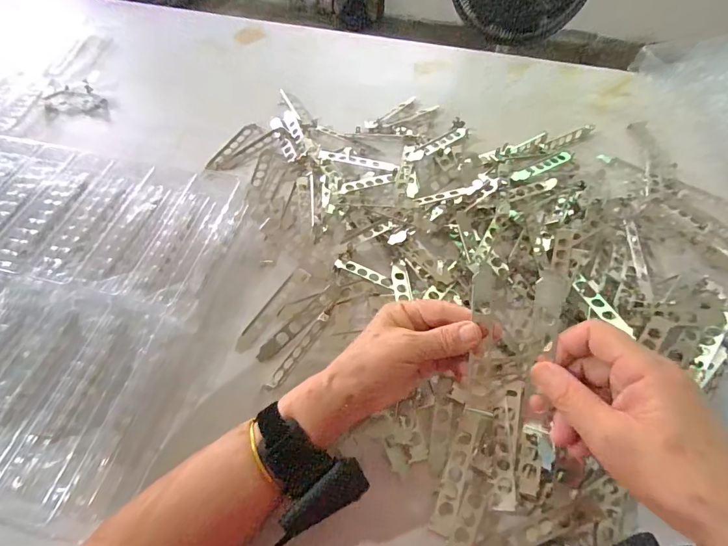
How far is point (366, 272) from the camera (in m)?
0.449
